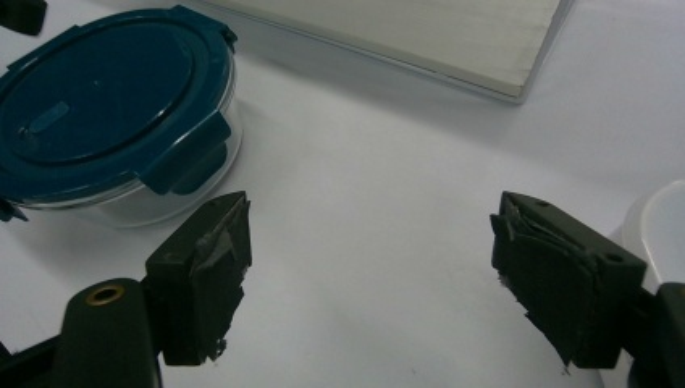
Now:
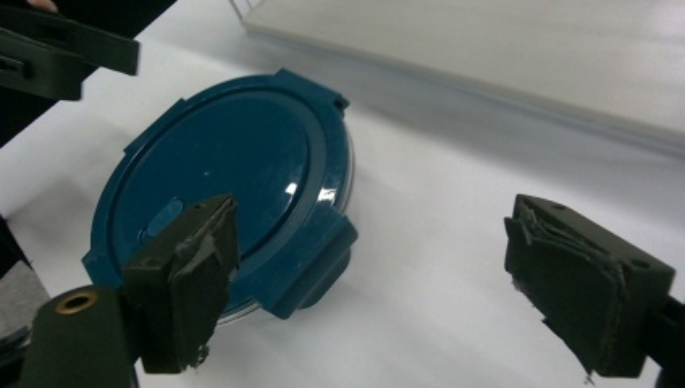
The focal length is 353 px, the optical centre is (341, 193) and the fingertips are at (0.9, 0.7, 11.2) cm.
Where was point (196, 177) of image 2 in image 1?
[85, 85]
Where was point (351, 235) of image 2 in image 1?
[225, 130]
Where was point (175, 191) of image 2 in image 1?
[62, 97]
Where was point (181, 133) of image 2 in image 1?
[74, 52]
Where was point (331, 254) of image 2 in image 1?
[206, 144]
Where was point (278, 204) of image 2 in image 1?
[162, 101]
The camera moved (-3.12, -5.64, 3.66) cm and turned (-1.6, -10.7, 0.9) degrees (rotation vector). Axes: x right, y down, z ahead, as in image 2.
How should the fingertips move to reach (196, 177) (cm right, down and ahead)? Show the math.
Same point in image 1: (85, 85)
Lens distortion: small
Corrected for the turn = (85, 85) rotated by (1.6, 10.7, -0.9) degrees = (171, 89)
Shift in y = 89 − 177 = -88 px
Pixels from centre = 89 − 193 = -104 px
Depth = (focal length × move down − pixels from centre × move ahead) / shift = (353 × (-5.64) − (-104) × 3.66) / (-88) = (-1990.92 − (-380.64)) / (-88) = -1610.28 / (-88) = 18.3 cm
Right of the camera = (x − centre x) × depth / focal length = (196 − 341) × 18.3 / 353 = -7.5 cm
Down from the camera = (y − centre y) × depth / focal length = (177 − 193) × 18.3 / 353 = -0.8 cm
Offset = (right, down, depth) − fingertips = (-7.5, -0.8, 18.3) − (0.9, 0.7, 11.2) = (-8.4, -1.5, 7.1) cm
Between the fingers? no
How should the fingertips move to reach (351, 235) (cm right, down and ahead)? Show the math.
Same point in image 1: (225, 130)
Lens distortion: small
Corrected for the turn = (225, 130) rotated by (1.6, 10.7, -0.9) degrees = (293, 124)
Shift in y = 124 − 235 = -111 px
Pixels from centre = 124 − 193 = -69 px
Depth = (focal length × move down − pixels from centre × move ahead) / shift = (353 × (-5.64) − (-69) × 3.66) / (-111) = (-1990.92 − (-252.54)) / (-111) = -1738.38 / (-111) = 15.7 cm
Right of the camera = (x − centre x) × depth / focal length = (351 − 341) × 15.7 / 353 = 0.4 cm
Down from the camera = (y − centre y) × depth / focal length = (235 − 193) × 15.7 / 353 = 1.9 cm
Offset = (right, down, depth) − fingertips = (0.4, 1.9, 15.7) − (0.9, 0.7, 11.2) = (-0.5, 1.2, 4.5) cm
Between the fingers? no
